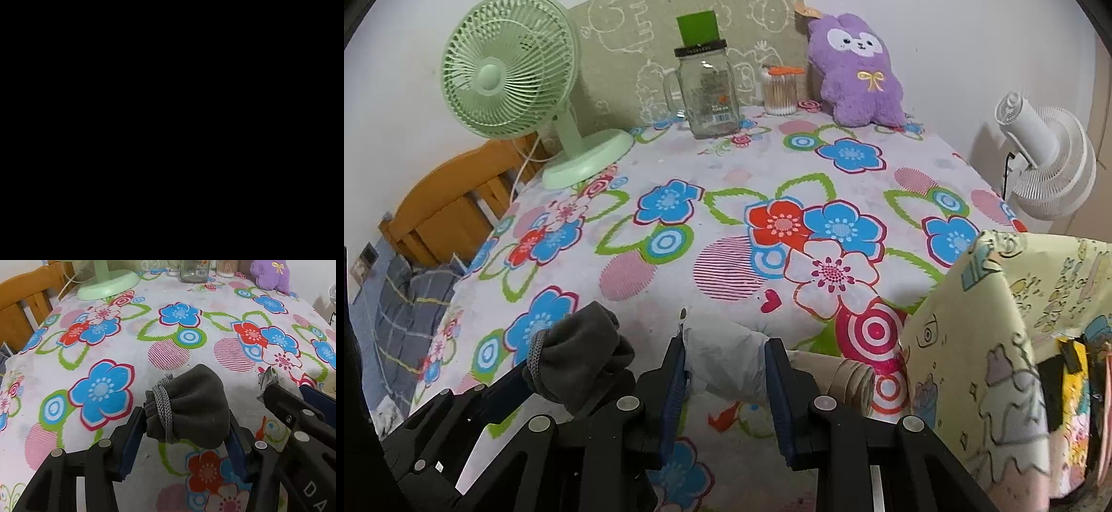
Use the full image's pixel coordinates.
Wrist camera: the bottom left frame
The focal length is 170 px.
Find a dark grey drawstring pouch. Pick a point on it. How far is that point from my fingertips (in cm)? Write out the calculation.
Where the fingertips would meet: pixel (181, 411), depth ≈ 13.1 cm
Dark grey drawstring pouch: pixel (193, 406), depth ≈ 9.9 cm
Ahead = object depth - fingertip depth = 9.9 - 13.1 = -3.2 cm
Right of the fingertips ≈ 0.8 cm
Down from the fingertips ≈ -1.2 cm
Straight-line distance = sqrt(ahead^2 + right^2 + down^2) = sqrt((-3.2)^2 + 0.8^2 + (-1.2)^2) = 3.5 cm
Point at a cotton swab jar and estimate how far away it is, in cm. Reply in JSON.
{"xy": [226, 262], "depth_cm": 40.7}
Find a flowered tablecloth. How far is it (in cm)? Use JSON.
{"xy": [124, 345], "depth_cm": 23.1}
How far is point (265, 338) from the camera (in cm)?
24.7
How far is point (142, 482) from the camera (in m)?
0.119
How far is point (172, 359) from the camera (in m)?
0.213
